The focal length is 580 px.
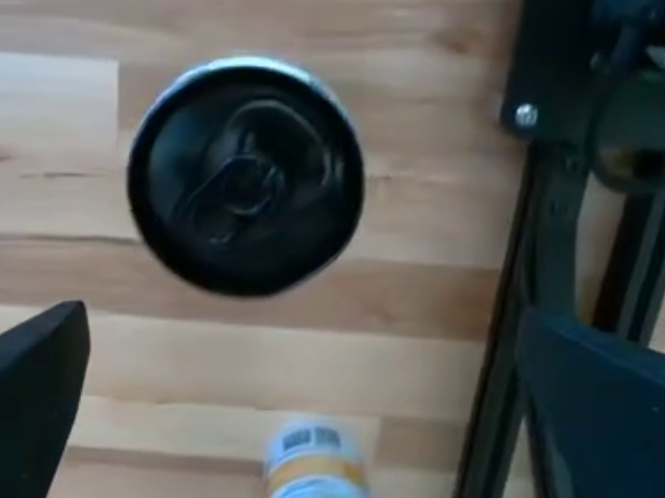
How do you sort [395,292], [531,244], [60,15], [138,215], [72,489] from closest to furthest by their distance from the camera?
[138,215], [60,15], [531,244], [395,292], [72,489]

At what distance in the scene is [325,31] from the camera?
271mm

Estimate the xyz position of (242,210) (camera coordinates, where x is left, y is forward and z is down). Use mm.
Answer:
(21, 132, -9)

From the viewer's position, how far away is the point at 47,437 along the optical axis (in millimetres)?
83

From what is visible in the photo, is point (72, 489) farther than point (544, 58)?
Yes

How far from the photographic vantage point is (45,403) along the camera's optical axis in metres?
0.08

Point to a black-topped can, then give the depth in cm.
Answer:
[242, 178], 13.0 cm

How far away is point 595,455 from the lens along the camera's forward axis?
95 mm

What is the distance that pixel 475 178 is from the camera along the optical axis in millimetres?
303

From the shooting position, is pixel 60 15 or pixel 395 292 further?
pixel 395 292

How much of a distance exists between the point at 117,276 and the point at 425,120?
0.18 meters

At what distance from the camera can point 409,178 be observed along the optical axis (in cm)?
30.0

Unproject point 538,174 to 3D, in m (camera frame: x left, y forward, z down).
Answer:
(-0.096, 0.287, -0.035)

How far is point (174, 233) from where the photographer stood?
0.434 ft

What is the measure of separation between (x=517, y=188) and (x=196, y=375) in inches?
7.79

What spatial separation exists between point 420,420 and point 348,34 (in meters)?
0.22

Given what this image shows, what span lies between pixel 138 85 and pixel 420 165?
144 millimetres

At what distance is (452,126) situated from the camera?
0.962 feet
